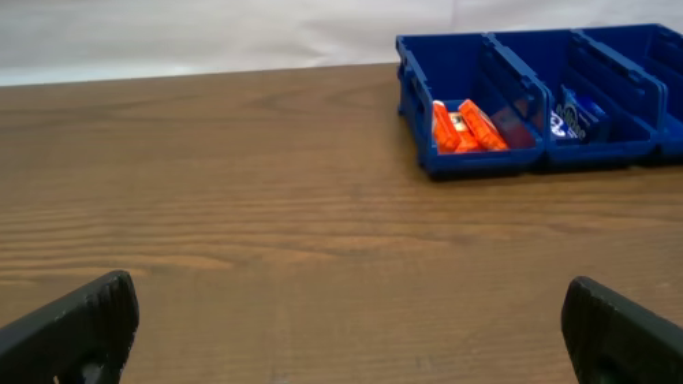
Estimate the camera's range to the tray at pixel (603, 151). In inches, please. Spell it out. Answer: Fifteen inches
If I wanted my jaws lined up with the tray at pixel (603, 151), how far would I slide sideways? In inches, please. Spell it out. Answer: Right: eight inches
